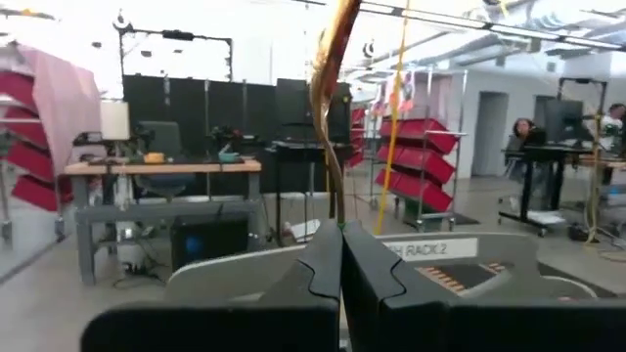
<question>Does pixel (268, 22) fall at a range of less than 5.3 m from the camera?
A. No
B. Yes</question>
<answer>B</answer>
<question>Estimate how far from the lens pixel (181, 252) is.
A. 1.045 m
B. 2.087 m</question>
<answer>B</answer>
